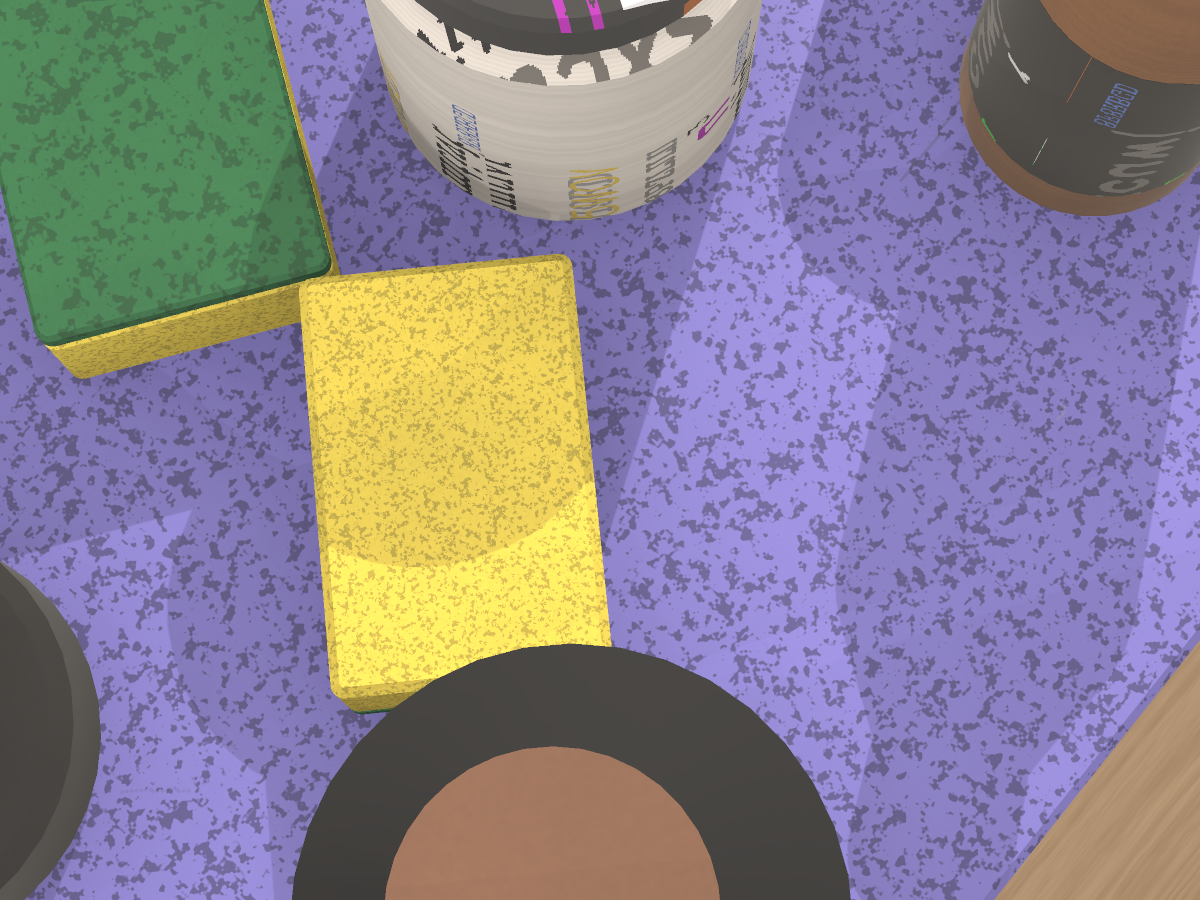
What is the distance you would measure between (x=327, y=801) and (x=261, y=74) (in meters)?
0.222

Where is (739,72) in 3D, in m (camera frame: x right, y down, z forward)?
(0.029, -0.078, 0.508)

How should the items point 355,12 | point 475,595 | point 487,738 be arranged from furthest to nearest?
point 355,12, point 475,595, point 487,738

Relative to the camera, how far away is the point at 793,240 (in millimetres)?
543

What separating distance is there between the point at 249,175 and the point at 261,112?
1.4cm

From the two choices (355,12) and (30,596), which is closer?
(30,596)

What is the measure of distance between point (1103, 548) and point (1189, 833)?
750 millimetres

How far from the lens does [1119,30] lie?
44.6cm

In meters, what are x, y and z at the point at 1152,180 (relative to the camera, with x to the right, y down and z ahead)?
(0.117, -0.057, 0.521)

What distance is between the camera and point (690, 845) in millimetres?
219

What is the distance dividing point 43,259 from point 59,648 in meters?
0.080

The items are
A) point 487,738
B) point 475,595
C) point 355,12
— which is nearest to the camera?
point 487,738

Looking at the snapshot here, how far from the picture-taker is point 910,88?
54.9 cm

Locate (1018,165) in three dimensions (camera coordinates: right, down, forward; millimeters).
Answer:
(90, -61, 531)

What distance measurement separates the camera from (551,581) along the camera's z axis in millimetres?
489

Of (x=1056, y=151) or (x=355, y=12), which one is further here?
(x=355, y=12)

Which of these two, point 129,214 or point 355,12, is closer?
point 129,214

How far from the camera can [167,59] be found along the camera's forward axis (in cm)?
51.3

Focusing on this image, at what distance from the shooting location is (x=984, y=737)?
0.521 metres

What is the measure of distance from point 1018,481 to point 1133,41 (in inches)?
4.66

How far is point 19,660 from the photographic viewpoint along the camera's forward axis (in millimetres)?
490

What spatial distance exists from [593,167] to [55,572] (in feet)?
0.477

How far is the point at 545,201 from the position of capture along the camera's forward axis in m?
0.524
